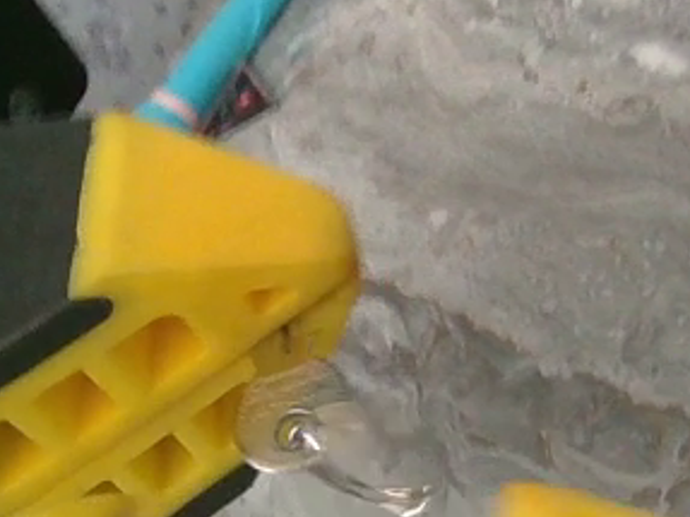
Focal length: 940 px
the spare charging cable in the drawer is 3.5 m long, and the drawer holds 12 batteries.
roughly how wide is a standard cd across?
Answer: a standard cd is about 12 cm across.
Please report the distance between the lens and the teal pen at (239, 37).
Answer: 59.8 centimetres
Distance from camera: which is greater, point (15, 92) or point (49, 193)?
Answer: point (15, 92)
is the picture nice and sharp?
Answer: no, it's fairly soft and grainy, with fine details blurred.
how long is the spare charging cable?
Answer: the spare charging cable is 3.5 m long.
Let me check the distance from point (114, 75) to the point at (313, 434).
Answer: 66.6 centimetres
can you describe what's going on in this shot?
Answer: a yellow and black gripper finger reaches in from the left over a grey, marble-like surface. a shiny clear object with a rounded end sits by its tip, and a teal stick-like item with a pale pink band is behind it. a bit of another yellow piece shows at the bottom edge.
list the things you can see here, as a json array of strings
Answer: ["yellow and black gripper finger", "teal stick-like item with a pale pink band", "clear shiny object with a rounded end", "small dark item with a reddish patch", "yellow piece at the bottom edge", "grey marble-like surface"]
